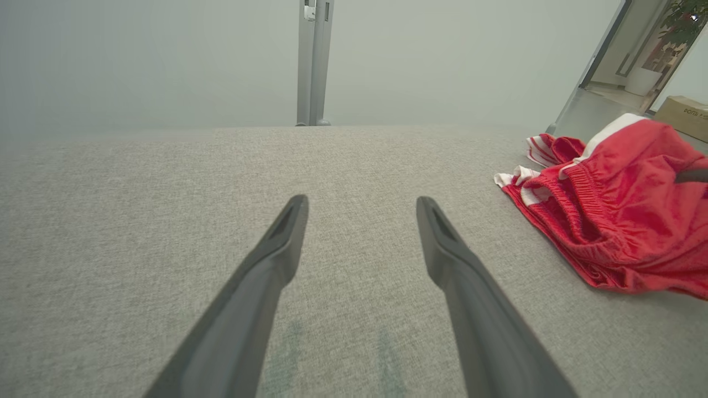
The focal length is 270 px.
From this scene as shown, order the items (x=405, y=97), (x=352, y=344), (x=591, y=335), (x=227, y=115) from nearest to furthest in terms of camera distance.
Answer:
(x=352, y=344) < (x=591, y=335) < (x=227, y=115) < (x=405, y=97)

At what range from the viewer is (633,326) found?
17.6 centimetres

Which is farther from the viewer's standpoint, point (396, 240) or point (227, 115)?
point (227, 115)

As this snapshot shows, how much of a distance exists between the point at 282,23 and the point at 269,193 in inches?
18.64

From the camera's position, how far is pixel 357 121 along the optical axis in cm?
74.7

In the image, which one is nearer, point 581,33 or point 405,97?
point 405,97

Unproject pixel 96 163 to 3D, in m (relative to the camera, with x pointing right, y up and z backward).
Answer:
(-0.223, 0.023, -0.225)

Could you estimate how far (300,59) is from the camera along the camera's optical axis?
59.7cm

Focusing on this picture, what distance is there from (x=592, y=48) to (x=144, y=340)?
1.382m

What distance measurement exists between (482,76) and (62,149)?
939 millimetres

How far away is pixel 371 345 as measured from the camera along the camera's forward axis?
138 mm

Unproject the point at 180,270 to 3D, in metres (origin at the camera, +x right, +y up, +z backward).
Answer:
(-0.100, -0.046, -0.154)

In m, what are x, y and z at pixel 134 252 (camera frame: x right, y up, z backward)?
(-0.132, -0.038, -0.158)

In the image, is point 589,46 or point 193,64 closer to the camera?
point 193,64

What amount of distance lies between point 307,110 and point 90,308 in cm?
60.0

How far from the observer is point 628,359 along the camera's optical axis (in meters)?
0.157

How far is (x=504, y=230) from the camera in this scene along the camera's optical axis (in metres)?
0.229

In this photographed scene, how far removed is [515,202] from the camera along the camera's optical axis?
264 mm

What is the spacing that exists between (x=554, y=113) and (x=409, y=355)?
1273mm

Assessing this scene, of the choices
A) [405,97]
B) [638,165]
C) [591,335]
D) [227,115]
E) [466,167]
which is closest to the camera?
[591,335]

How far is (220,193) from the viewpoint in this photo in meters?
0.212

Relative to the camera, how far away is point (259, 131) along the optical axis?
13.22 inches

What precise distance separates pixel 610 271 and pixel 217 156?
0.345 meters
